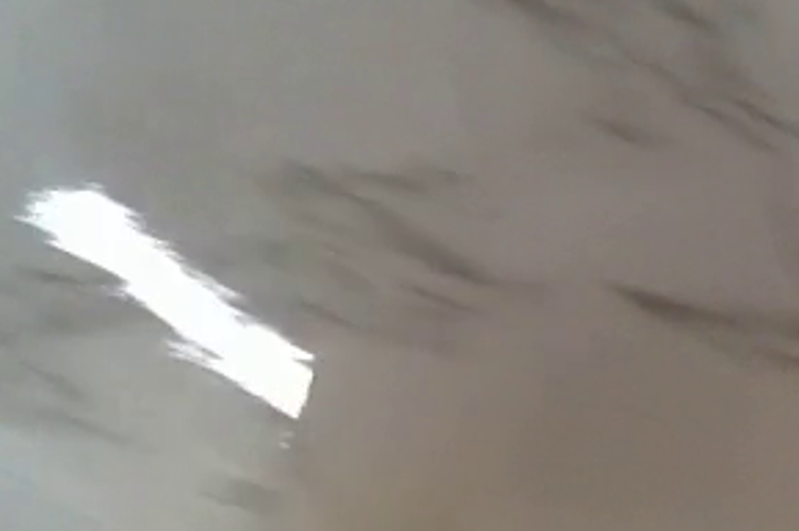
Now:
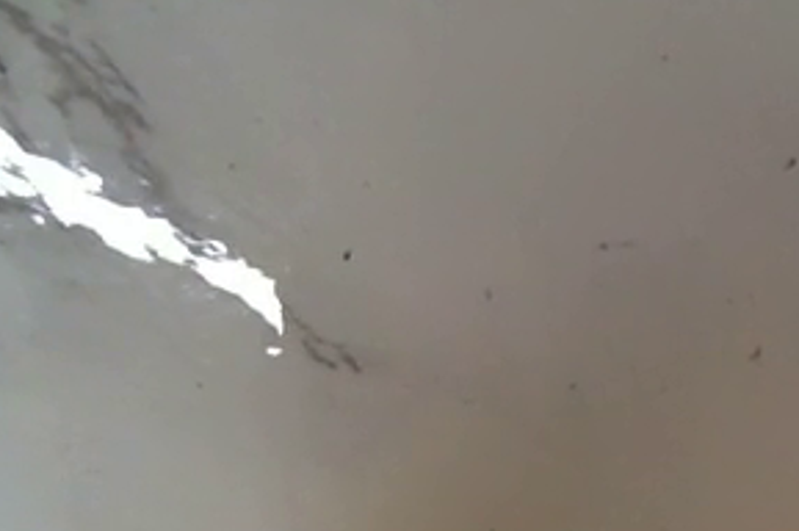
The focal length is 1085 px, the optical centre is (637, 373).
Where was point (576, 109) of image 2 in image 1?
out of view
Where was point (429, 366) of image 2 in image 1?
out of view
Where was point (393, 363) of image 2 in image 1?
out of view
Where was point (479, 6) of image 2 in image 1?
out of view
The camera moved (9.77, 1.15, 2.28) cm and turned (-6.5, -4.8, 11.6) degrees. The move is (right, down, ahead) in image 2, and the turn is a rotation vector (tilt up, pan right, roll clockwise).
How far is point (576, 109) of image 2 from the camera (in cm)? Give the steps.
Match in image 1: out of view, so can't triangulate
Depth ≈ 6.4 cm
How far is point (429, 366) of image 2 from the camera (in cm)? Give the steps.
Match in image 1: out of view, so can't triangulate
Depth ≈ 7.2 cm
